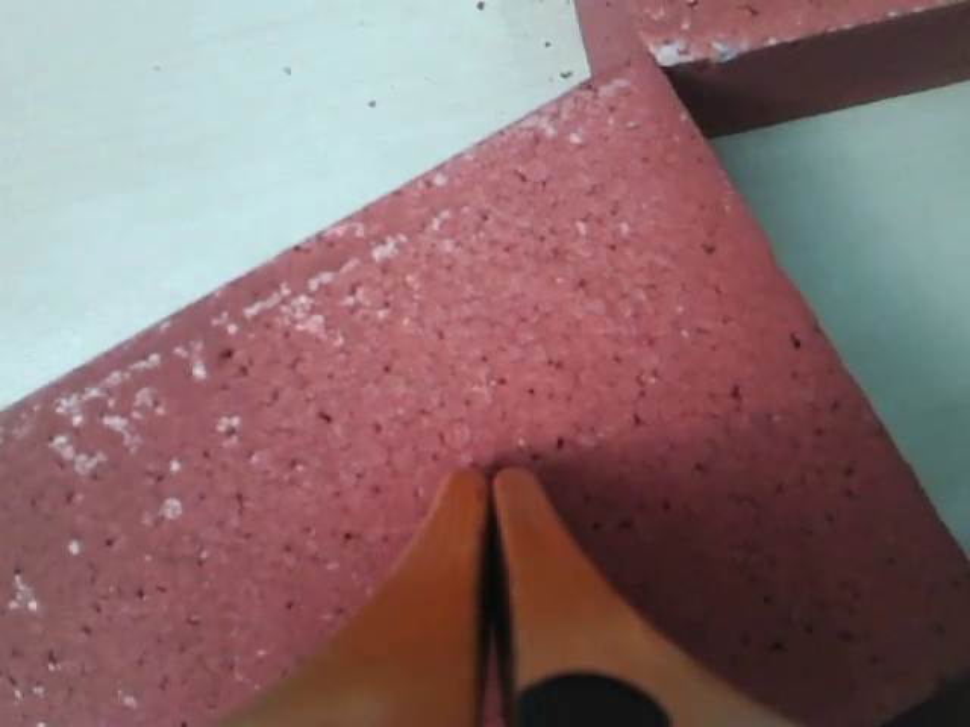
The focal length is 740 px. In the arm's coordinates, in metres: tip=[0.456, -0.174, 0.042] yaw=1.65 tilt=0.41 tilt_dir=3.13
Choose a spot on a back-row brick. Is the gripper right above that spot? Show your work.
Back-row brick: at (758, 46)
Spot straight below the gripper: (492, 525)
Gap right in the image ≈ 0.049 m
Gap up in the image ≈ 0.084 m
Image right, in the arm's axes = (cos(yaw), sin(yaw)) = (cos(1.65), sin(1.65)) = (-0.079, 0.997)
Image up, in the arm's axes = (-sin(yaw), cos(yaw)) = (-0.997, -0.079)
Move = gap right × image right + gap up × image up = 0.049 × (-0.079, 0.997) + 0.084 × (-0.997, -0.079) = (-0.088, 0.042) m
Goal = tip + move = (0.456, -0.174) + (-0.088, 0.042) = (0.368, -0.132) m
Distance to move = √((-0.088)² + 0.042²) = 0.098 m
Lined up (within 0.02 m)? 0.098 ≥ 0.02, so no
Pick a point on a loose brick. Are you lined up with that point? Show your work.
Loose brick: at (456, 303)
Spot straight below the gripper: (492, 525)
Gap right in the image ≈ -0.006 m
Gap up in the image ≈ 0.037 m
Image right, in the arm's axes = (cos(yaw), sin(yaw)) = (cos(1.65), sin(1.65)) = (-0.079, 0.997)
Image up, in the arm's axes = (-sin(yaw), cos(yaw)) = (-0.997, -0.079)
Move = gap right × image right + gap up × image up = -0.006 × (-0.079, 0.997) + 0.037 × (-0.997, -0.079) = (-0.036, -0.009) m
Goal = tip + move = (0.456, -0.174) + (-0.036, -0.009) = (0.420, -0.183) m
Distance to move = √((-0.036)² + (-0.009)²) = 0.037 m
Lined up (within 0.02 m)? 0.037 ≥ 0.02, so no
